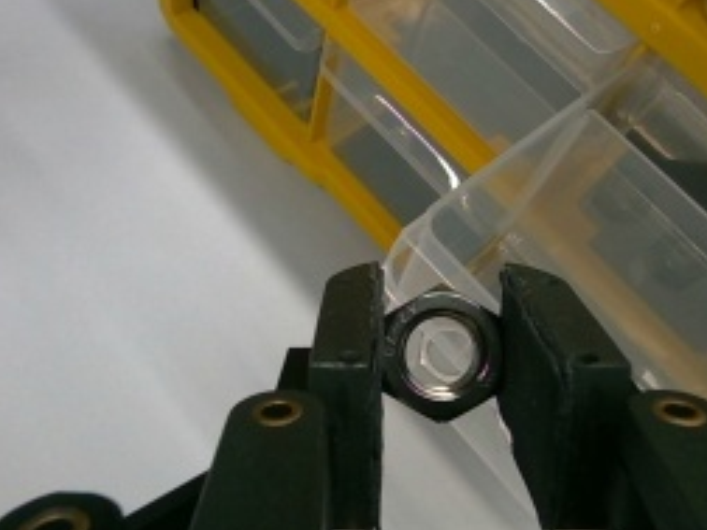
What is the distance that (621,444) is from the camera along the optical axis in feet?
0.231

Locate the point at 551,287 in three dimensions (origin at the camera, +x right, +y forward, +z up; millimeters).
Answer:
(31, 95, -4)

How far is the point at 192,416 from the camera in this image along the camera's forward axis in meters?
0.300

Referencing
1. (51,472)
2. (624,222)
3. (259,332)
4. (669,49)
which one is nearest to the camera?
(669,49)

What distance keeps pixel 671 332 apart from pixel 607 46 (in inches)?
4.27

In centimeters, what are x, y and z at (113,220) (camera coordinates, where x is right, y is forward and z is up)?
(-13.0, 34.0, 2.4)

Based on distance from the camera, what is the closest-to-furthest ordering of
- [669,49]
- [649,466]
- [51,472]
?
[649,466], [669,49], [51,472]

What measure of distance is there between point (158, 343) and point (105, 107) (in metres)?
0.153

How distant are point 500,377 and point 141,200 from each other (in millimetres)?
297

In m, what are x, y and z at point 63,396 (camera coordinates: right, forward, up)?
(-0.137, 0.294, -0.062)

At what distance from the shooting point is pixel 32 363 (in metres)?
0.299

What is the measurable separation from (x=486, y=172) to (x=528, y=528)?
22.5 cm

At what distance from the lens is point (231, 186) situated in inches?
14.26

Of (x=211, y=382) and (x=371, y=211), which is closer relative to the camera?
(x=211, y=382)

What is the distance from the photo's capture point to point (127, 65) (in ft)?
1.275

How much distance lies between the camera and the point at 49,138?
0.356 meters

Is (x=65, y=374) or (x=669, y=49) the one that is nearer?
(x=669, y=49)

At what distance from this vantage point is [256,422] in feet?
0.226

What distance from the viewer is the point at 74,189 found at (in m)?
0.345

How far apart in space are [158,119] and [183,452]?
0.199 m

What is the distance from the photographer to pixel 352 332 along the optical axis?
81 millimetres

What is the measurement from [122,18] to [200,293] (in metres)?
0.203

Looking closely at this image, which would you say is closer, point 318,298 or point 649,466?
point 649,466
